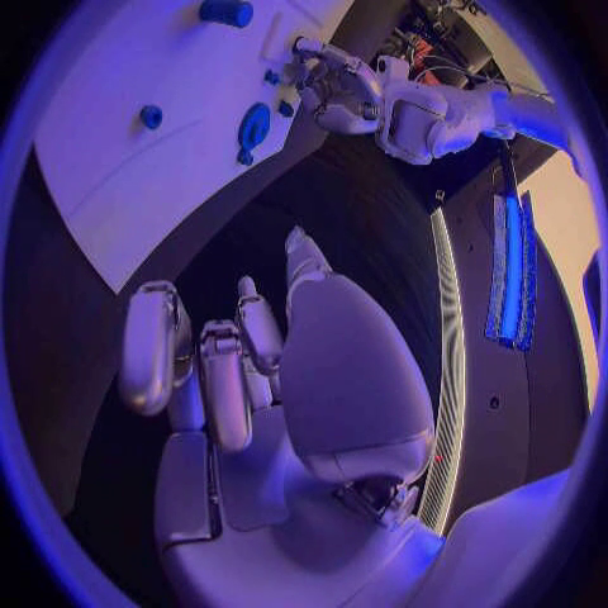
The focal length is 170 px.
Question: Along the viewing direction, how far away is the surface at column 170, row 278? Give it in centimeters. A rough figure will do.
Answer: 24cm

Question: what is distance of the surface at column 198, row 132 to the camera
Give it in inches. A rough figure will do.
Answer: 5in

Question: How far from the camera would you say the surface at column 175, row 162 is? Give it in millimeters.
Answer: 124mm

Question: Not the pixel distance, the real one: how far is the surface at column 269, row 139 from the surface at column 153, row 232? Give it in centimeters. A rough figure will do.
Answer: 25cm

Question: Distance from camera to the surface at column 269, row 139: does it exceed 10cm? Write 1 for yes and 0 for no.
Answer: 1

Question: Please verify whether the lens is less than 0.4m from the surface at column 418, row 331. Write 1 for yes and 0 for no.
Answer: 0

